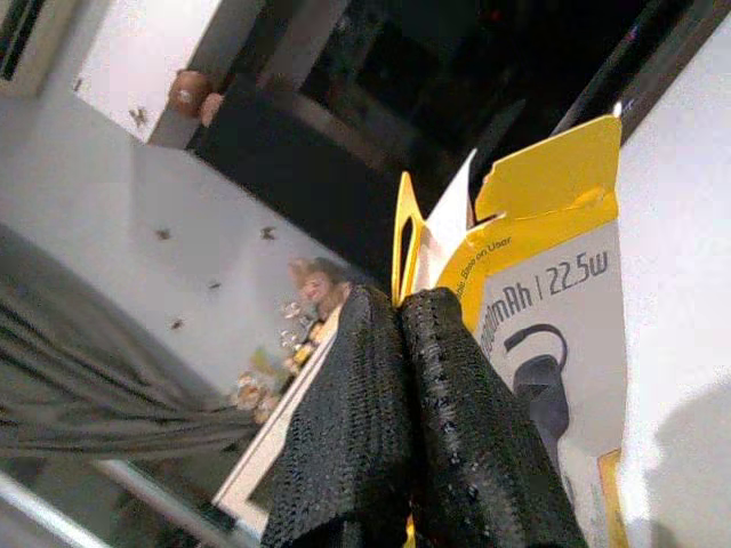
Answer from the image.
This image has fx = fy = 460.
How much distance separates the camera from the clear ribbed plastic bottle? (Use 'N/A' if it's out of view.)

N/A

Point to a carton, then give the depth in cm. (Use 'N/A' if it's out of view.)

(548, 297), 15.4 centimetres

Could you estimate how far the surface at (433, 241) is from the camera?

11.6 centimetres.

